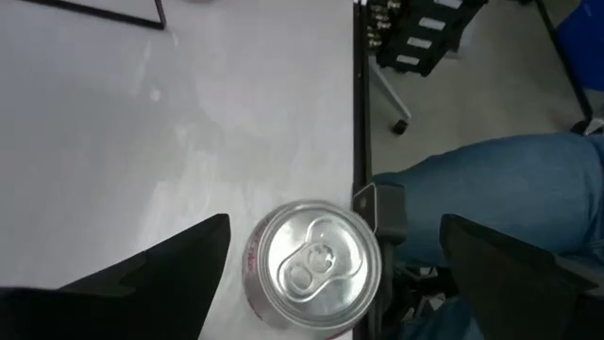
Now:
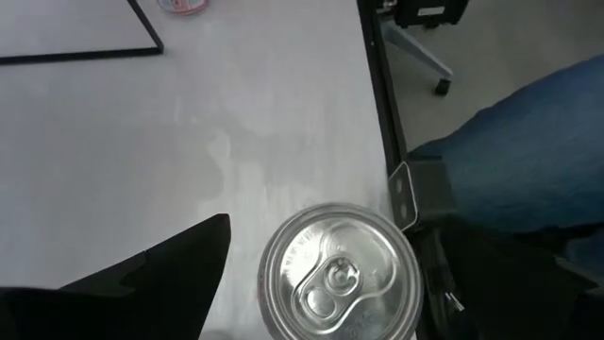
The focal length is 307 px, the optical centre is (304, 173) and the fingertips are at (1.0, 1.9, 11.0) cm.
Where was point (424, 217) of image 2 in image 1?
[380, 232]
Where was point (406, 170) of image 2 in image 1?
[373, 190]
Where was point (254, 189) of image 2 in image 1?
[217, 182]
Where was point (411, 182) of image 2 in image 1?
[376, 201]
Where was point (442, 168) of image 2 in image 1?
[402, 195]
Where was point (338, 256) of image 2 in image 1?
[319, 243]
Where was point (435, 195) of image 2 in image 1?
[393, 216]
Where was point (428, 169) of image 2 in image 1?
[392, 193]
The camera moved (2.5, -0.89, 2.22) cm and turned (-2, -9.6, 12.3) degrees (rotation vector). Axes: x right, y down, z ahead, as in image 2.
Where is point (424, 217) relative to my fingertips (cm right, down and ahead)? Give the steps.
In image 1: (380, 232)
Lens distortion: small
Without the rotation = (380, 232) rotated by (2, 9.6, -12.3) degrees = (447, 200)
Parallax in x = 447 - 424 = 23 px
Pixels from centre = 447 - 304 = 143 px
Depth = (focal length · move right - pixels from centre · move ahead) / parallax = (307 · 2.5 - 143 · 2.22) / 23 = (767.5 - 317.46) / 23 = 450.04 / 23 = 19.6 cm
Right of the camera = (x - centre x) · depth / focal length = (424 - 304) · 19.6 / 307 = 7.7 cm
Down from the camera = (y - centre y) · depth / focal length = (217 - 173) · 19.6 / 307 = 2.8 cm
From the fingertips = (right, down, depth) - fingertips = (7.7, 2.8, 19.6) - (1.0, 1.9, 11.0) = (6.7, 0.9, 8.6) cm
Between the fingers? no
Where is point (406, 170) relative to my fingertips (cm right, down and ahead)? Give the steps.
In image 1: (373, 190)
Lens distortion: small
Without the rotation = (373, 190) rotated by (2, 9.6, -12.3) degrees = (430, 158)
Parallax in x = 430 - 406 = 24 px
Pixels from centre = 430 - 304 = 126 px
Depth = (focal length · move right - pixels from centre · move ahead) / parallax = (307 · 2.5 - 126 · 2.22) / 24 = (767.5 - 279.72) / 24 = 487.78 / 24 = 20.3 cm
Right of the camera = (x - centre x) · depth / focal length = (406 - 304) · 20.3 / 307 = 6.7 cm
Down from the camera = (y - centre y) · depth / focal length = (170 - 173) · 20.3 / 307 = -0.2 cm
From the fingertips = (right, down, depth) - fingertips = (6.7, -0.2, 20.3) - (1.0, 1.9, 11.0) = (5.7, -2.1, 9.3) cm
Between the fingers? no
